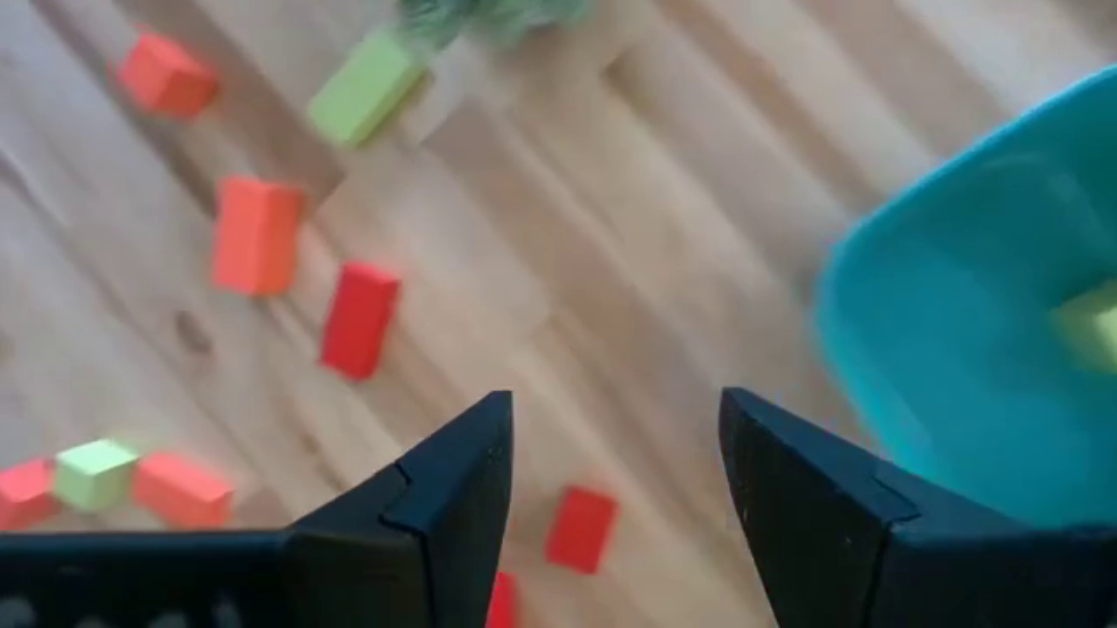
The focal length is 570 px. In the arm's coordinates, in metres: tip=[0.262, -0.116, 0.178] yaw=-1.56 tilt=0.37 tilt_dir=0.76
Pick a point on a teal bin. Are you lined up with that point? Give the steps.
Teal bin: pixel (978, 332)
Where the gripper would land: (684, 318)
Error right in the image ≈ 0.135 m
Error up in the image ≈ -0.003 m
Image right, in the arm's axes = (cos(yaw), sin(yaw)) = (cos(-1.56), sin(-1.56)) = (0.011, -1.000)
Image up, in the arm's axes = (-sin(yaw), cos(yaw)) = (1.000, 0.011)
Move = error right · image right + error up · image up = 0.135 · (0.011, -1.000) + (-0.003) · (1.000, 0.011) = (-0.002, -0.135) m
Target = tip + move = (0.262, -0.116) + (-0.002, -0.135) = (0.260, -0.251) m
Distance to move = √((-0.002)² + (-0.135)²) = 0.135 m
Lined up (within 0.02 m)? 0.135 ≥ 0.02, so no
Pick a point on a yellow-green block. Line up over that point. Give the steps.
Yellow-green block: pixel (1089, 323)
Where the gripper would land: (684, 318)
Error right in the image ≈ 0.168 m
Error up in the image ≈ 0.003 m
Image right, in the arm's axes = (cos(yaw), sin(yaw)) = (cos(-1.56), sin(-1.56)) = (0.011, -1.000)
Image up, in the arm's axes = (-sin(yaw), cos(yaw)) = (1.000, 0.011)
Move = error right · image right + error up · image up = 0.168 · (0.011, -1.000) + 0.003 · (1.000, 0.011) = (0.005, -0.168) m
Target = tip + move = (0.262, -0.116) + (0.005, -0.168) = (0.267, -0.284) m
Distance to move = √(0.005² + (-0.168)²) = 0.168 m
Lined up before moving (within 0.02 m)? 0.168 ≥ 0.02, so no
